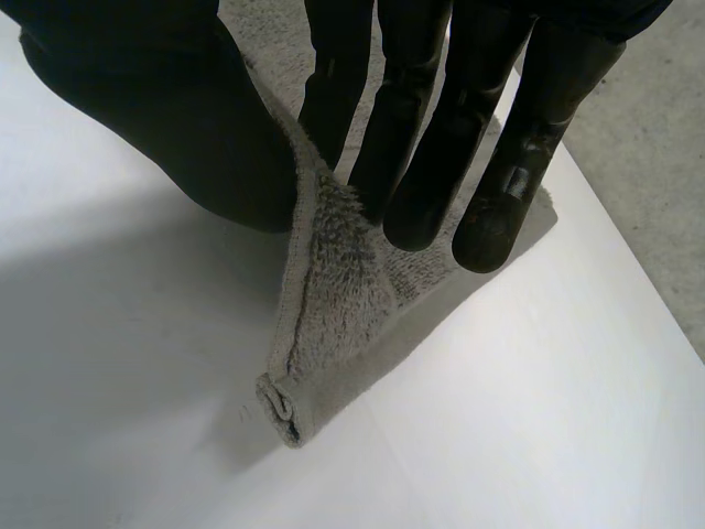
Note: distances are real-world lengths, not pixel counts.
distance from the spot at pixel column 606, row 267 to the spot at pixel column 673, row 260: 13 centimetres
camera-to-spot at pixel column 673, row 260 distance: 56 centimetres
the spot at pixel column 606, row 267 z-depth: 50 centimetres
the spot at pixel column 678, row 30 depth estimate: 50 centimetres
Euclidean distance the spot at pixel column 672, row 128 to the spot at pixel column 678, row 30: 11 centimetres
depth at the spot at pixel column 672, row 128: 52 centimetres
the spot at pixel column 684, row 172 camera distance: 53 centimetres
the spot at pixel column 664, row 227 observed depth: 55 centimetres
